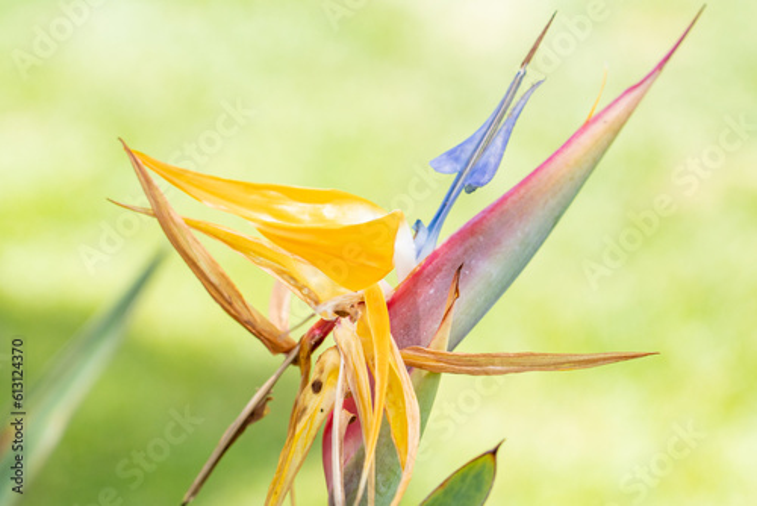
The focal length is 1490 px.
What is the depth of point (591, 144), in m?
0.47
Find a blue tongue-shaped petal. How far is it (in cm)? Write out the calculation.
Position in the image: (476, 155)
Edge pixels: (418, 258), (551, 18)
Span in the image = sqrt((551 - 418)**2 + (258 - 18)**2) = 274 px
Real span ~ 9.1 cm
Depth = focal length * real span / span in the image = 1490 * 9.1 / 274 = 49.5 cm
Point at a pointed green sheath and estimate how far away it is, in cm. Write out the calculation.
Position in the image: (507, 231)
Edge pixels: (398, 346), (695, 18)
Span in the image = sqrt((695 - 398)**2 + (346 - 18)**2) = 442 px
Real span ~ 14.1 cm
Depth = focal length * real span / span in the image = 1490 * 14.1 / 442 = 47.5 cm
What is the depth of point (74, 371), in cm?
45.1
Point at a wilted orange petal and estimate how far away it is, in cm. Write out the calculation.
Position in the image: (305, 221)
Edge pixels: (135, 155), (392, 255)
Span in the image = sqrt((392 - 135)**2 + (255 - 155)**2) = 276 px
Real span ~ 8.3 cm
Depth = focal length * real span / span in the image = 1490 * 8.3 / 276 = 44.8 cm
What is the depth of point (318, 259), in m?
0.45
